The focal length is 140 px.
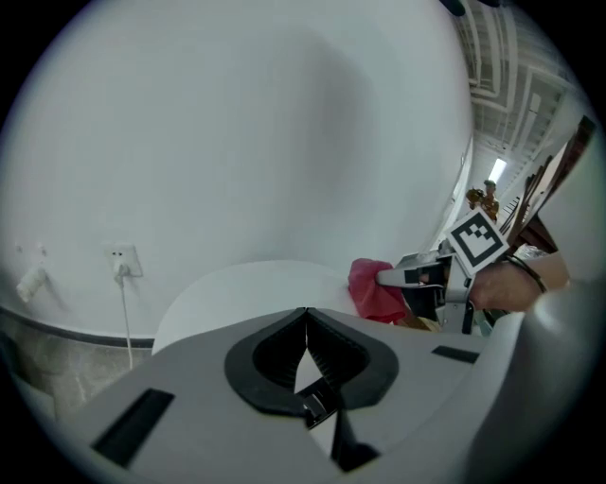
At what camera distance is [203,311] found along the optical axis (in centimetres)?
12.9

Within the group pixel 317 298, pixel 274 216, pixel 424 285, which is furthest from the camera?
pixel 274 216

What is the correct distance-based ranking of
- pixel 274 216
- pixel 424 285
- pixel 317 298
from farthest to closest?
pixel 274 216 → pixel 317 298 → pixel 424 285

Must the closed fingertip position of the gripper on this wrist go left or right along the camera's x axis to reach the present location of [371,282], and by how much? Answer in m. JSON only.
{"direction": "right", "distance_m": 0.111}

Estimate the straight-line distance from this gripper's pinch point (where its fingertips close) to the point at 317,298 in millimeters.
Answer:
113

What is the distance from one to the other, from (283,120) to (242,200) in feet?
0.583

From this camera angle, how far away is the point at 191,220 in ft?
0.769

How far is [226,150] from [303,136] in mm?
155

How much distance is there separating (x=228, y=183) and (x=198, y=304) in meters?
0.211

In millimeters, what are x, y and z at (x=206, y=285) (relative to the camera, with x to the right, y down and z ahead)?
(-128, 60, 163)

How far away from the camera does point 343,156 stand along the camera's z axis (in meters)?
0.327

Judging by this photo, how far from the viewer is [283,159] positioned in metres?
0.266

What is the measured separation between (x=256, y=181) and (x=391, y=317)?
342 millimetres

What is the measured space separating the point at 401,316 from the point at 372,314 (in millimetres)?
46

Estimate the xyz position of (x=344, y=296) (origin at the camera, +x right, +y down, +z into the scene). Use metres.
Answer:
(0.073, 0.100, 0.243)

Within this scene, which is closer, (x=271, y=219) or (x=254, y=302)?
(x=254, y=302)

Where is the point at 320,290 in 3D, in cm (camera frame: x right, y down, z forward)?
(2.9, 8.5, 23.5)

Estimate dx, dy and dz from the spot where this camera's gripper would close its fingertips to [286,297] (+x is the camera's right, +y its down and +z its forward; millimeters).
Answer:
(-33, 27, 86)

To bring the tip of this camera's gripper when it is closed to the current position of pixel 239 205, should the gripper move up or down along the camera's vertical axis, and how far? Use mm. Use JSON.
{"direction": "up", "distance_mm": 126}

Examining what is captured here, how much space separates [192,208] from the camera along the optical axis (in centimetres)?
22.5

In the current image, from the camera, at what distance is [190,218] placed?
232 millimetres

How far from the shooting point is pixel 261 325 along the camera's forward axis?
0.249ft

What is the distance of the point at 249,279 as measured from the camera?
0.204m

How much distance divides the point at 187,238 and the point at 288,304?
24.2 centimetres

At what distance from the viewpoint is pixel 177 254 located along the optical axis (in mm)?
245

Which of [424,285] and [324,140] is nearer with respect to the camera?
[424,285]

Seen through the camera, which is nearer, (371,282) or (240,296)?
(240,296)
